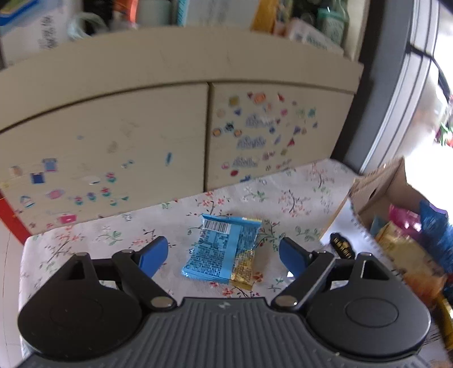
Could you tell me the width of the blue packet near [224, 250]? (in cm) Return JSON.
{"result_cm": 6.1}

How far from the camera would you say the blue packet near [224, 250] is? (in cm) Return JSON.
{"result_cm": 20.1}

